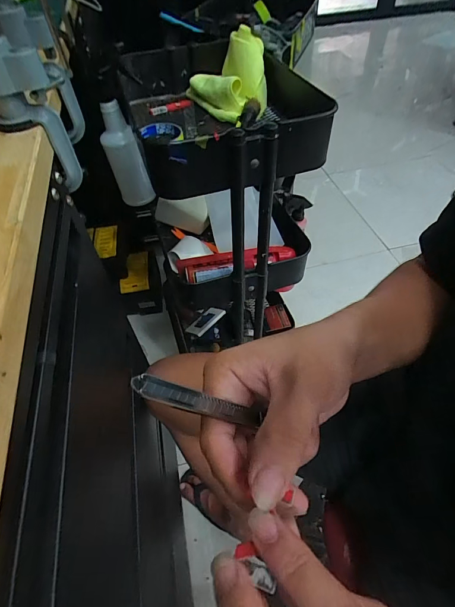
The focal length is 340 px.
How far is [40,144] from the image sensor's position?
327mm

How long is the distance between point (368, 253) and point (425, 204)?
512 mm

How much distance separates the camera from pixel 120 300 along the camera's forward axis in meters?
1.141

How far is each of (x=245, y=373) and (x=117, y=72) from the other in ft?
2.266

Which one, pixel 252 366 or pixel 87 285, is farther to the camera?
pixel 87 285

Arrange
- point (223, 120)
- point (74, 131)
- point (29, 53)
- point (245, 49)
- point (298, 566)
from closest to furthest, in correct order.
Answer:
point (298, 566) → point (29, 53) → point (74, 131) → point (245, 49) → point (223, 120)

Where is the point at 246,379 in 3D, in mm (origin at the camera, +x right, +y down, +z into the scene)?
(11, 44, 199)

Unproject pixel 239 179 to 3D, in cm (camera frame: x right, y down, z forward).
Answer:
(1.7, -18.6, 51.0)

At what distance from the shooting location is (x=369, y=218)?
1560 millimetres

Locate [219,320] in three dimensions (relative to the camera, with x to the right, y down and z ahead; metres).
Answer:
(-0.024, 0.051, 1.022)

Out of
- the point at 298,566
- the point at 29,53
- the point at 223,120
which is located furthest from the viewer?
the point at 223,120

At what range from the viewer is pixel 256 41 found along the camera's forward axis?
62.8 cm

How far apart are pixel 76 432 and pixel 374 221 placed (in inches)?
58.12

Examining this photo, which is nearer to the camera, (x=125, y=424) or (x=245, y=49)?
(x=245, y=49)

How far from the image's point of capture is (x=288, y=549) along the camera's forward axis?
0.458 feet

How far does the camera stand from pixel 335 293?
1281 mm

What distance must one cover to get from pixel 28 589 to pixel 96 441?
18.28 inches

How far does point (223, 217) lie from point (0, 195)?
0.566 meters

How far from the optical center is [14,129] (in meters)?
0.337

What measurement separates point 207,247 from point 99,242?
0.485m

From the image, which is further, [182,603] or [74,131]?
[182,603]

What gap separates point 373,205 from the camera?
62.47 inches

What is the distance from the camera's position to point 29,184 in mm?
282
